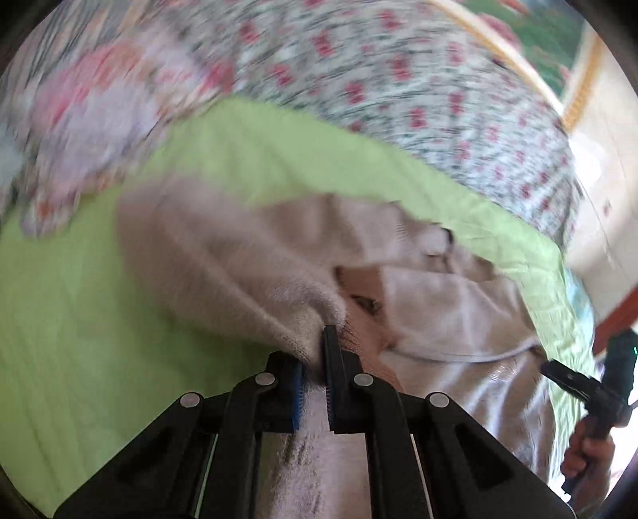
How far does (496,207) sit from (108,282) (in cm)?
78.4

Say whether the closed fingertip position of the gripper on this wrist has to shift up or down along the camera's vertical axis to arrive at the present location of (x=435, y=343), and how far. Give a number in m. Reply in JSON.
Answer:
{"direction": "down", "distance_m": 0.051}

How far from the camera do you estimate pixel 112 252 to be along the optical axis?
0.187 meters

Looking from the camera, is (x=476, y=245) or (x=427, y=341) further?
(x=476, y=245)

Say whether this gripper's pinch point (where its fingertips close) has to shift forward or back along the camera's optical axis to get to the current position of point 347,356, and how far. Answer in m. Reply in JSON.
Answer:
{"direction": "back", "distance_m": 0.037}

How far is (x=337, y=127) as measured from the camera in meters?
0.426

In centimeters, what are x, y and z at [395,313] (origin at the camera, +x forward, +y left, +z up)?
(25.5, -8.8, -4.8)

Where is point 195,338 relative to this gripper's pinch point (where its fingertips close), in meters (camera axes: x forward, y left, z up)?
(0.045, 0.095, -0.021)

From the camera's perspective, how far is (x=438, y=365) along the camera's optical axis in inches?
9.16

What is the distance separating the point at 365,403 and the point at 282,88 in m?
0.509

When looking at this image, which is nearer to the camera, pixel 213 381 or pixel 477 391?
pixel 213 381

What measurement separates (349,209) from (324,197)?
0.115 feet

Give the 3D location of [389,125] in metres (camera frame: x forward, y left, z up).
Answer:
(0.430, -0.156, 0.294)

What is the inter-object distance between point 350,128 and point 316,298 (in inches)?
17.36

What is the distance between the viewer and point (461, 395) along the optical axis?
21.9cm

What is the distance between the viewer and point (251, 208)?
0.938 ft

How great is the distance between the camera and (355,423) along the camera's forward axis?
0.064 m

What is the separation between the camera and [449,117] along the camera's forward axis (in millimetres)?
391

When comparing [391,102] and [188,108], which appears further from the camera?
[391,102]

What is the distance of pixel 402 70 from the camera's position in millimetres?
324

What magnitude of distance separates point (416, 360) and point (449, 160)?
0.471 m

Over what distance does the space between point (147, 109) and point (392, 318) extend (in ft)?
1.495

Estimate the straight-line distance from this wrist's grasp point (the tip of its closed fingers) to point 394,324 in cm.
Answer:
14.5

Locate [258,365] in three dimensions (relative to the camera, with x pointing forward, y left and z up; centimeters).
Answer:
(18.0, 4.4, -7.6)

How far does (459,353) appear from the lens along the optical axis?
0.255 metres

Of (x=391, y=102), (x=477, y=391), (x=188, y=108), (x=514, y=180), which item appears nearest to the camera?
(x=477, y=391)

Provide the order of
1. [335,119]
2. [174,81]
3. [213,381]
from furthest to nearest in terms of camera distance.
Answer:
[335,119] > [174,81] > [213,381]
